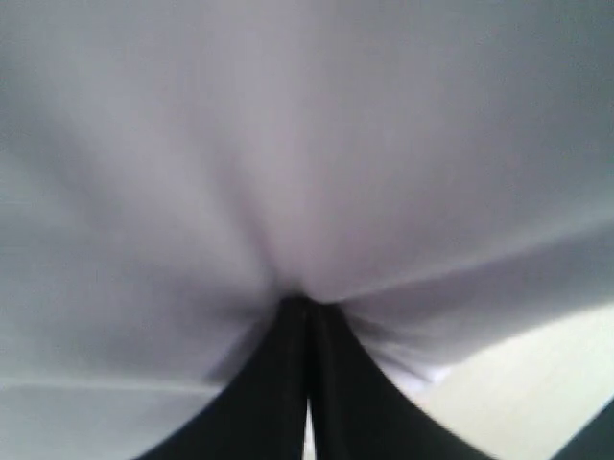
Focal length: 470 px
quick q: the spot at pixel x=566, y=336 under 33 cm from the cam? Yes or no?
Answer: Yes.
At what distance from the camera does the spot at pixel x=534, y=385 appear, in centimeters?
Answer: The depth is 15.9 cm.
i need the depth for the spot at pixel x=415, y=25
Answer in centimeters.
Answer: Depth: 8.6 cm.
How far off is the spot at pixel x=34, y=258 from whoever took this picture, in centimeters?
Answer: I'd say 9.9 cm.
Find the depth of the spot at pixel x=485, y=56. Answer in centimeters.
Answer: 9.1 cm from the camera.
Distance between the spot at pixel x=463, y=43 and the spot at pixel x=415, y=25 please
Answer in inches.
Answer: They're about 0.4 in apart.
